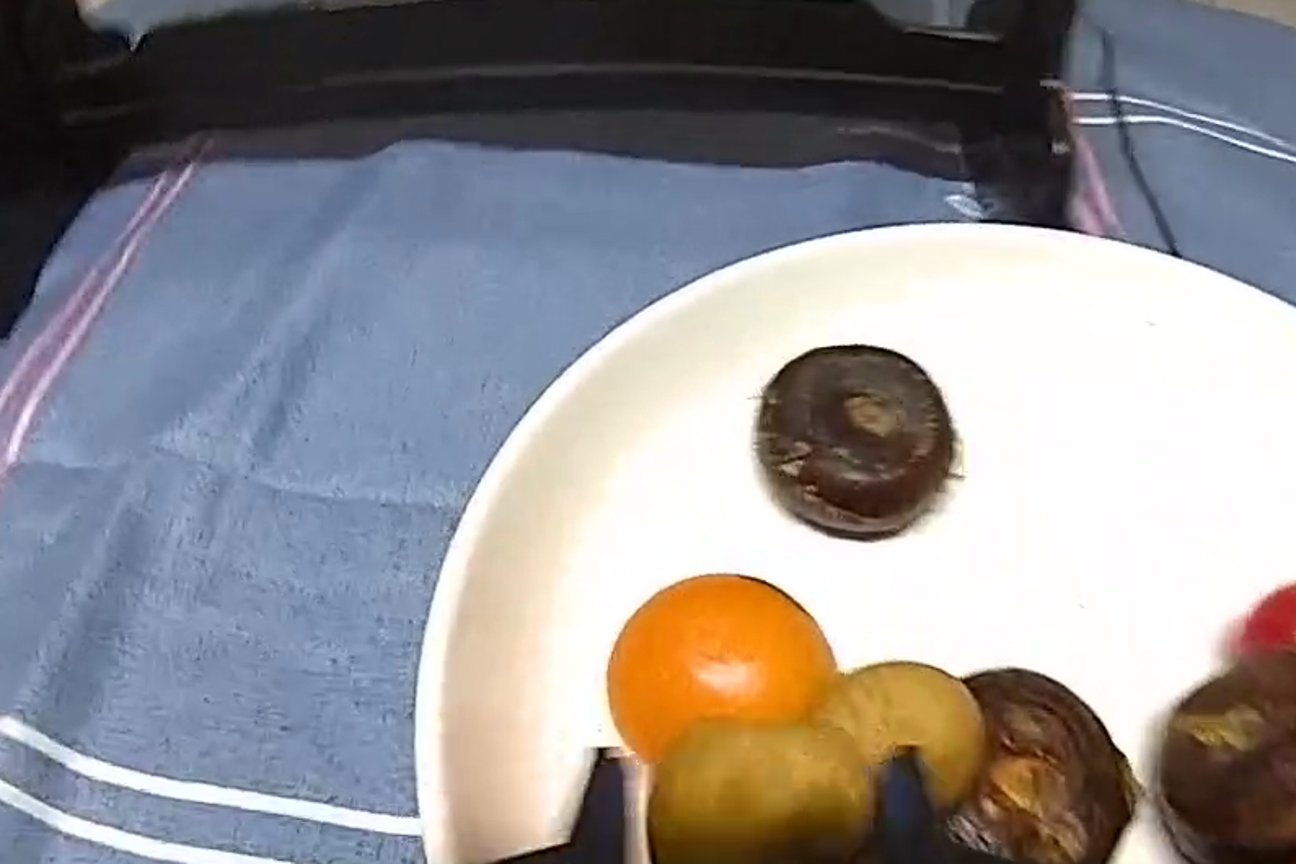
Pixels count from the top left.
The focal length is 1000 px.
> how far apart the white plate at <1177, 442> and the dark fruit at <851, 421>
[inches] Roughly is fine.
around 4 inches
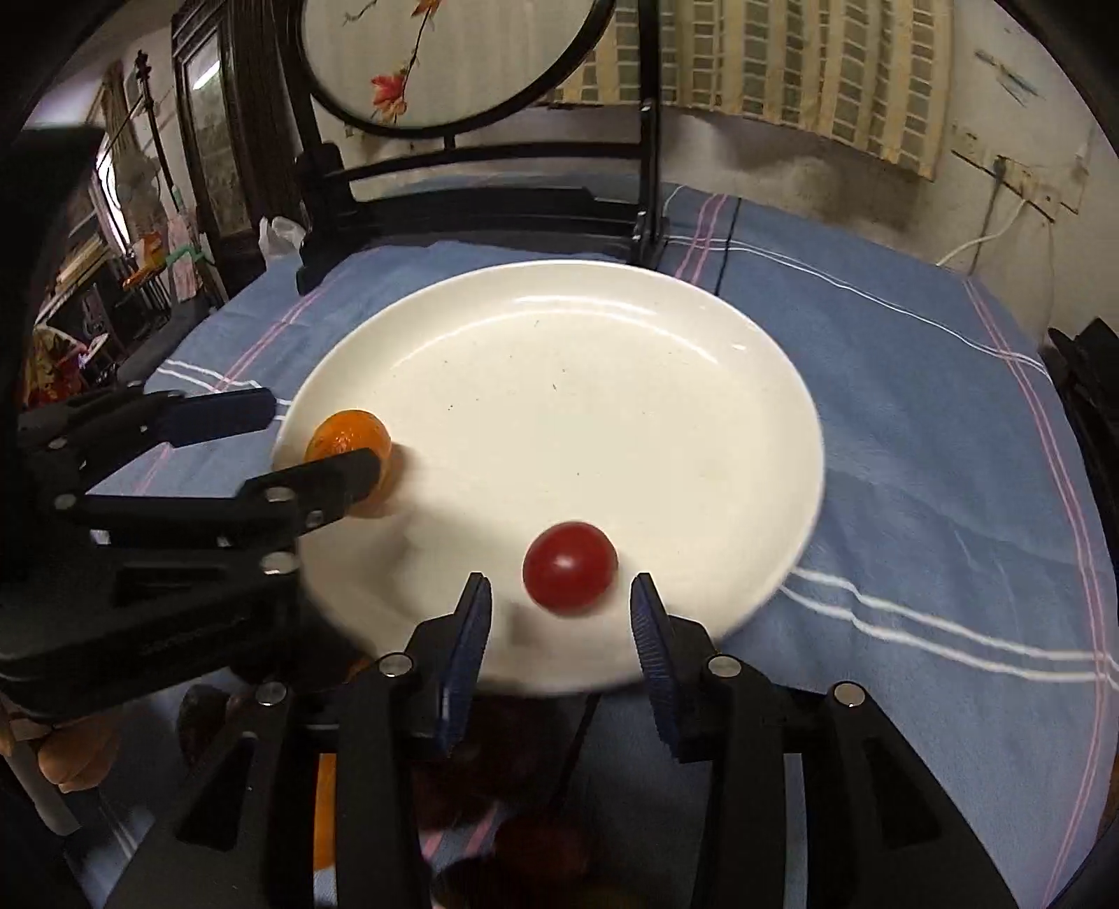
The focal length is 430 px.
> how far apart the red tomato at <568, 569> and the white plate at <542, 396>
[inches] Roughly is fine.
around 5 inches
